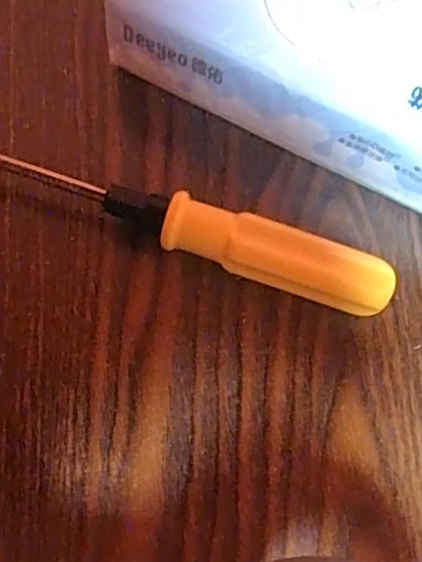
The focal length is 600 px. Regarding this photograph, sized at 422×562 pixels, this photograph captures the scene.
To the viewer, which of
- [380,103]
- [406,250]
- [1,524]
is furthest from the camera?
[406,250]

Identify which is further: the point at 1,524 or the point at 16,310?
the point at 16,310

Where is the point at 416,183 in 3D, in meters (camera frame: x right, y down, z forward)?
(0.070, -0.031, 0.218)

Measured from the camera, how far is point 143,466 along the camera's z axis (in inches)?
7.64

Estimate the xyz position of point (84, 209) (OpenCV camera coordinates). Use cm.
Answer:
(-4.6, -2.4, 22.0)

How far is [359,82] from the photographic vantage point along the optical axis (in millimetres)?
208

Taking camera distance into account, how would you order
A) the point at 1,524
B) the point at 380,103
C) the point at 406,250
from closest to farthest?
the point at 1,524 → the point at 380,103 → the point at 406,250

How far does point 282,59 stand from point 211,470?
137mm

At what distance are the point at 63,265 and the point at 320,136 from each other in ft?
0.331

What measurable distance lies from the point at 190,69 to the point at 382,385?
0.129 meters

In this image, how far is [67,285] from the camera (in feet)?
0.703

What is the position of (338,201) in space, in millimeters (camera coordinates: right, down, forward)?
(47, -28, 236)

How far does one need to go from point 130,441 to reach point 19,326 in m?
0.057

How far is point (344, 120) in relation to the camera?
0.693ft

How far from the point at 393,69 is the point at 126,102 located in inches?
3.85

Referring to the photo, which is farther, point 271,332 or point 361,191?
point 361,191

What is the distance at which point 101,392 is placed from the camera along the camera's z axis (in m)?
0.203

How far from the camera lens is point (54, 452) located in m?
0.193

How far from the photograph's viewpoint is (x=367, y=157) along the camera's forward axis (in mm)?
220

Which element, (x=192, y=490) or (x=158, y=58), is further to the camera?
(x=158, y=58)

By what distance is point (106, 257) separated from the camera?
21.8 centimetres

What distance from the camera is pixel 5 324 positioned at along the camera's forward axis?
209 millimetres

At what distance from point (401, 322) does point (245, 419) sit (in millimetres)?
67
